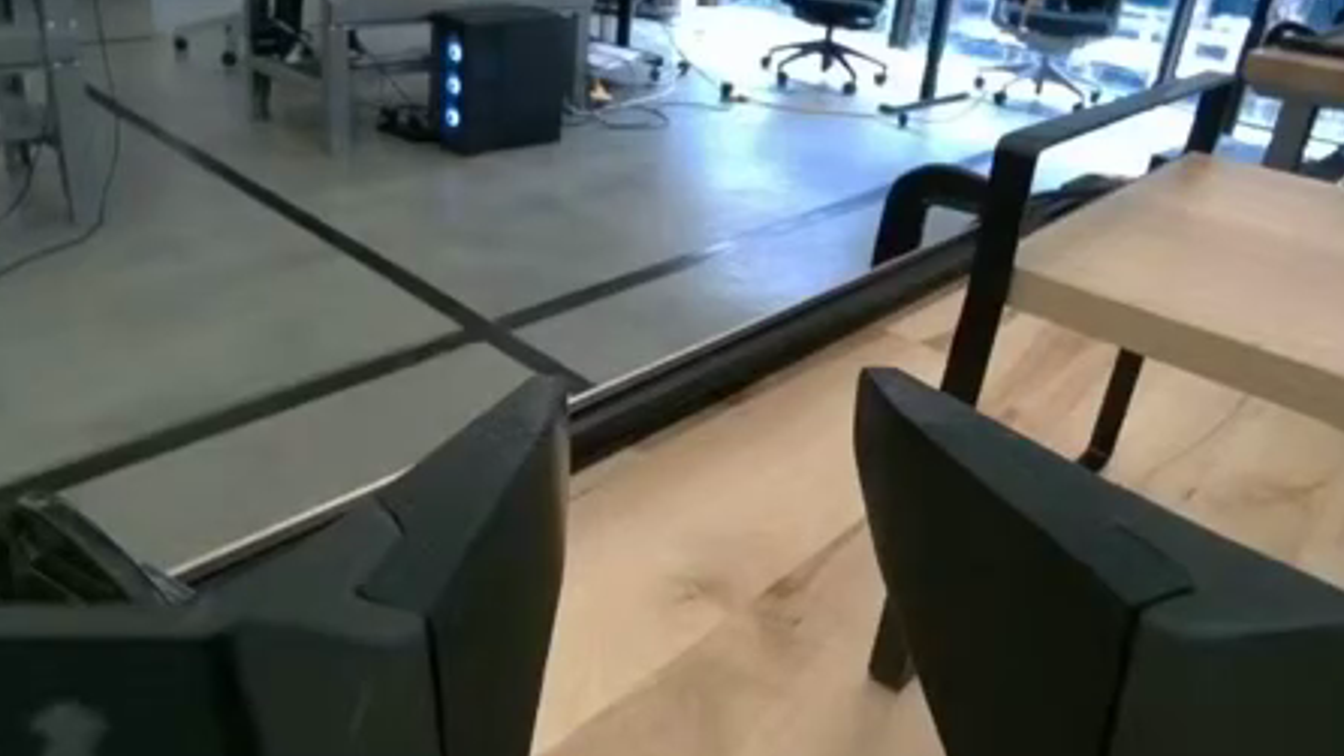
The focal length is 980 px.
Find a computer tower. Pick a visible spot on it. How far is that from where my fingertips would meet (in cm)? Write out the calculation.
Where the fingertips would meet: pixel (708, 415), depth ≈ 11.0 cm
Computer tower: pixel (504, 49), depth ≈ 336.1 cm
Ahead = object depth - fingertip depth = 336.1 - 11.0 = 325.1 cm
Right of the fingertips ≈ -40.1 cm
Down from the fingertips ≈ -68.9 cm
Distance = √(ahead² + right² + down²) = √(325.1² + (-40.1)² + (-68.9)²) = 334.7 cm
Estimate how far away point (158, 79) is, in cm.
408.9
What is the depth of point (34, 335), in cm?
210.9
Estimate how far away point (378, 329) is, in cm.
226.0
